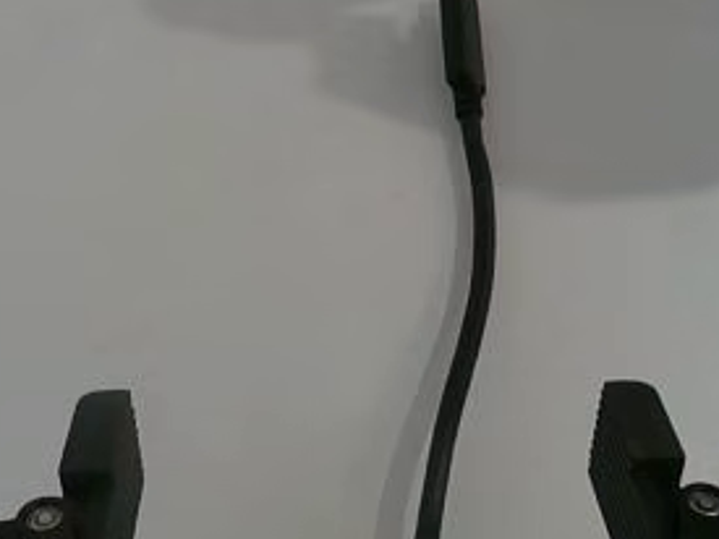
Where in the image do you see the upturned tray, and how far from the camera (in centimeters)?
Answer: I don't see the upturned tray anywhere in the frame.
